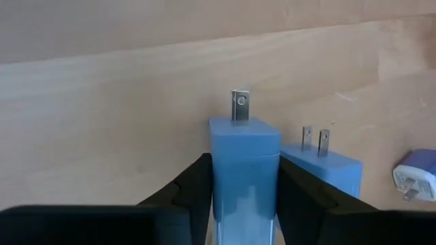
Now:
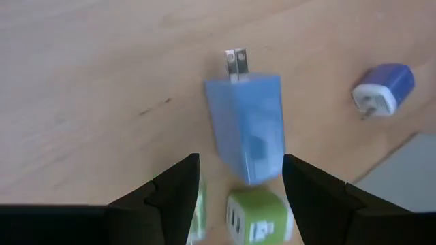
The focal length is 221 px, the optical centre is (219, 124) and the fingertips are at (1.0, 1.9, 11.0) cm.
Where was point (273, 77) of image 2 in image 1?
[353, 163]
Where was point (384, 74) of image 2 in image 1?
[428, 160]
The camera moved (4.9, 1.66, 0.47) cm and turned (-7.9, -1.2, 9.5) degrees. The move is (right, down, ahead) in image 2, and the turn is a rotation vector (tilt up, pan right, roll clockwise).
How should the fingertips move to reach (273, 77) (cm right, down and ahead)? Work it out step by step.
In image 1: (353, 163)
Lens distortion: small
With the camera's turn undone = (353, 163) rotated by (7.9, 1.2, -9.5) degrees = (360, 110)
Disparity in x = 360 - 273 = 87 px
Pixels from centre = 360 - 219 = 141 px
Depth = (focal length * move right - pixels from centre * move ahead) / disparity = (221 * 4.9 - 141 * 0.47) / 87 = (1082.9 - 66.27) / 87 = 1016.63 / 87 = 11.7 cm
Right of the camera = (x - centre x) * depth / focal length = (273 - 219) * 11.7 / 221 = 2.9 cm
Down from the camera = (y - centre y) * depth / focal length = (77 - 124) * 11.7 / 221 = -2.5 cm
From the fingertips = (right, down, depth) - fingertips = (2.9, -2.5, 11.7) - (1.0, 1.9, 11.0) = (1.9, -4.4, 0.7) cm
Is that point where the fingertips would close? no
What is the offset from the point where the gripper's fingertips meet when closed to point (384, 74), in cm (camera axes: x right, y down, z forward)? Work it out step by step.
In image 1: (428, 160)
Lens distortion: small
With the camera's turn undone = (428, 160) rotated by (7.9, 1.2, -9.5) degrees = (437, 94)
Disparity in x = 437 - 384 = 53 px
Pixels from centre = 437 - 219 = 218 px
Depth = (focal length * move right - pixels from centre * move ahead) / disparity = (221 * 4.9 - 218 * 0.47) / 53 = (1082.9 - 102.46) / 53 = 980.44 / 53 = 18.5 cm
Right of the camera ~ 14.0 cm
Down from the camera ~ -4.3 cm
From the fingertips = (right, down, depth) - fingertips = (14.0, -4.3, 18.5) - (1.0, 1.9, 11.0) = (13.0, -6.2, 7.5) cm
Is that point where the fingertips would close? no
